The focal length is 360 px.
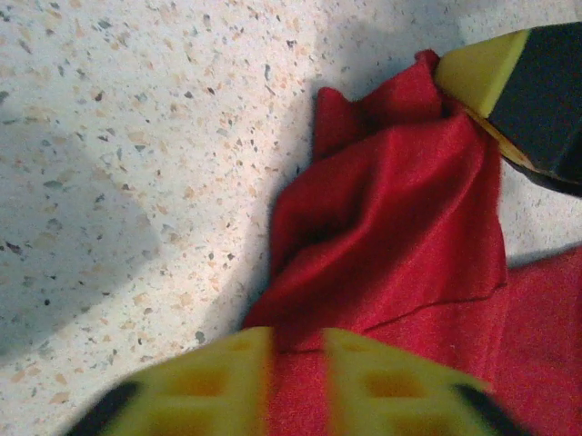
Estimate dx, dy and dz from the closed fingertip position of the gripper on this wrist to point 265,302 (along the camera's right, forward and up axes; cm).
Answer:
(-1.1, 3.6, 0.3)

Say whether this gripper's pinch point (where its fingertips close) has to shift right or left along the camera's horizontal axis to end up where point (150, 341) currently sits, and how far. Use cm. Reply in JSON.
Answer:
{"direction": "left", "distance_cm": 4.7}

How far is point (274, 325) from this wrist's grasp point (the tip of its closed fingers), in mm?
33

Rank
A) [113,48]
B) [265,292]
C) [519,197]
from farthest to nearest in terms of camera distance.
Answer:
1. [519,197]
2. [265,292]
3. [113,48]

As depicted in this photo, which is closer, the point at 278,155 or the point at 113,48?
the point at 113,48

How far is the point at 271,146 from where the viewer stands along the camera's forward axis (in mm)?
140

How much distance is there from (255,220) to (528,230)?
22.8 cm

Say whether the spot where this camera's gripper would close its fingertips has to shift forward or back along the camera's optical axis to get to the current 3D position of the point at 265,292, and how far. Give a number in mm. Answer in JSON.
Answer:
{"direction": "forward", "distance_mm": 39}

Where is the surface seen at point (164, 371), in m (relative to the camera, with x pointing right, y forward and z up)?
(-0.024, 0.068, -0.030)

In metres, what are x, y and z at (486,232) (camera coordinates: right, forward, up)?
(0.094, 0.169, -0.007)

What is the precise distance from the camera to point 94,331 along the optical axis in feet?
0.34

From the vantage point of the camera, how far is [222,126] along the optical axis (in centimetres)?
12.9

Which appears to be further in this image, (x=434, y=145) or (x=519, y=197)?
(x=519, y=197)

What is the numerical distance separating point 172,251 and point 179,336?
2.9cm

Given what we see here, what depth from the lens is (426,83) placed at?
0.16m

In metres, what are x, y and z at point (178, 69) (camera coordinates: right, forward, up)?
(-0.038, 0.120, 0.051)

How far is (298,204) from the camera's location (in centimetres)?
13.6

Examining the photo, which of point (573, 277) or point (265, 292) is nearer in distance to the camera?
point (265, 292)

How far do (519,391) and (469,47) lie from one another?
0.763ft

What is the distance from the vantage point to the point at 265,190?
0.453 ft

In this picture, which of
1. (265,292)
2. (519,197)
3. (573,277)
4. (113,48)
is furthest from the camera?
(573,277)

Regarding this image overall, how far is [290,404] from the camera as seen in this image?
11.9 centimetres

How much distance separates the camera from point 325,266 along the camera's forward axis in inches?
5.11

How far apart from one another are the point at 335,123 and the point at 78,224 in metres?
0.10

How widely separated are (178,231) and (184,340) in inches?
1.46

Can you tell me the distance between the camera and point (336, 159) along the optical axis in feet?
0.46
